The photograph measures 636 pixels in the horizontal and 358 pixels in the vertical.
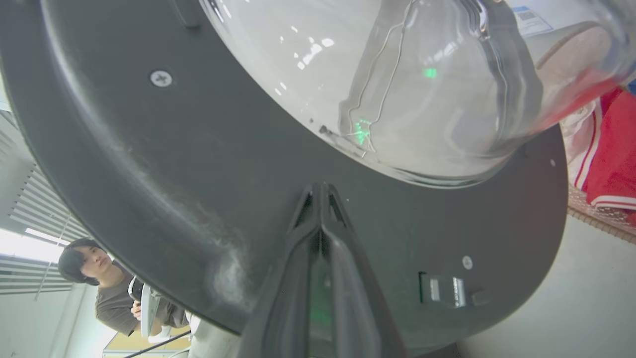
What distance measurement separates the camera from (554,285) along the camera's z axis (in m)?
0.412

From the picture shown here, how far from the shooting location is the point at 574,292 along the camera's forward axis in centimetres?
38.6

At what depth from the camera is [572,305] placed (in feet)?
1.256

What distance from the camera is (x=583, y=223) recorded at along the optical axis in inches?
15.61

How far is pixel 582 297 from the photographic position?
1.232 ft

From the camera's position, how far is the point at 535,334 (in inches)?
16.33

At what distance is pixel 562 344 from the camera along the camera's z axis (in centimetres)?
37.7

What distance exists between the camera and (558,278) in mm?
409
